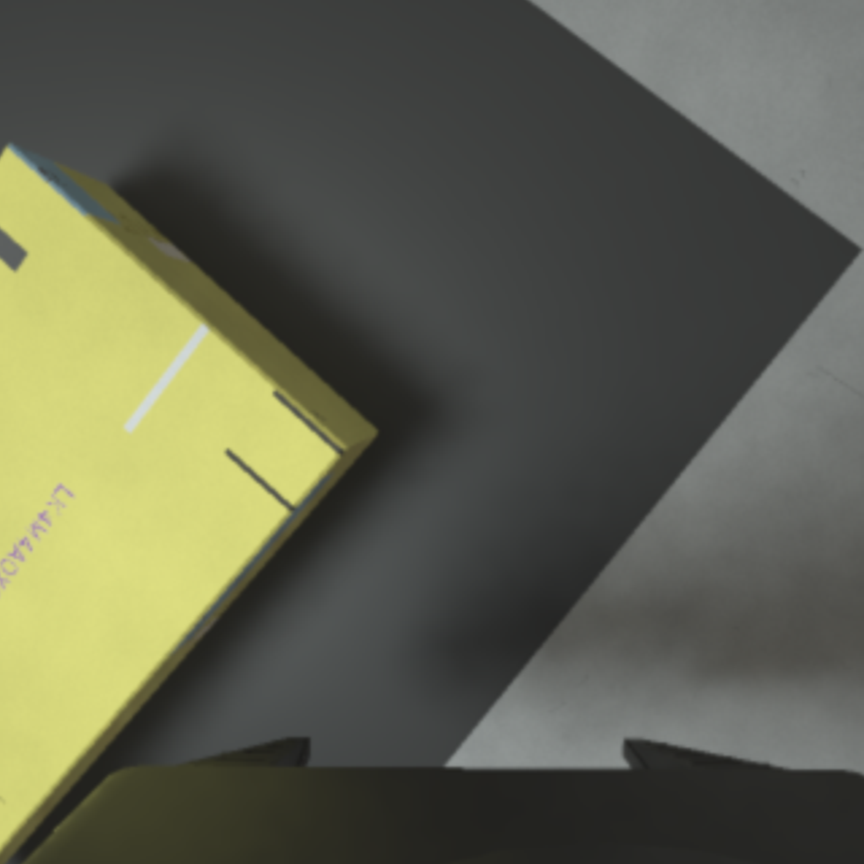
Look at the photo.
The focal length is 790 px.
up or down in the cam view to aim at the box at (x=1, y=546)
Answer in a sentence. For the jaws to point directly at the box at (x=1, y=546), the camera frame direction is up.
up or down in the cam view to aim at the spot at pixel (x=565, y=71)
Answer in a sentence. For the jaws to point directly at the spot at pixel (x=565, y=71), the camera frame direction is up.
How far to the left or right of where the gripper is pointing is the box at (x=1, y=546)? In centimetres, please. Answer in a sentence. Measured sideways from the fingers, the position of the box at (x=1, y=546) is 10.0 cm to the left.
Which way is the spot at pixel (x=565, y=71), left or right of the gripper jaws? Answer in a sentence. In the photo, the spot at pixel (x=565, y=71) is found to the right of the gripper.
